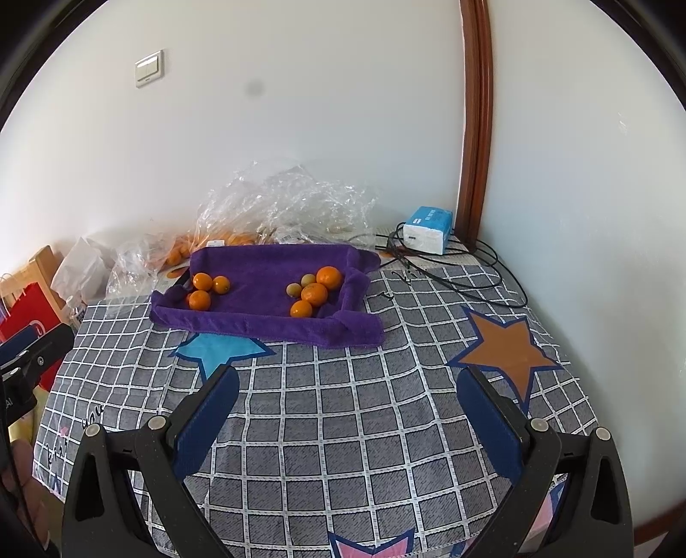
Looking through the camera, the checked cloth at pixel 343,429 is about 257 mm away.
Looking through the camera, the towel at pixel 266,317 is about 350 mm away.
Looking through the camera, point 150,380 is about 291 mm away.
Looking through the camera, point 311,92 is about 466 mm away.
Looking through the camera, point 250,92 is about 443 mm away.
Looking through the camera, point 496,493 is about 174 mm away.
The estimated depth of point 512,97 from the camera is 373 mm.
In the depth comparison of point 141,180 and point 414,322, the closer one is point 414,322.
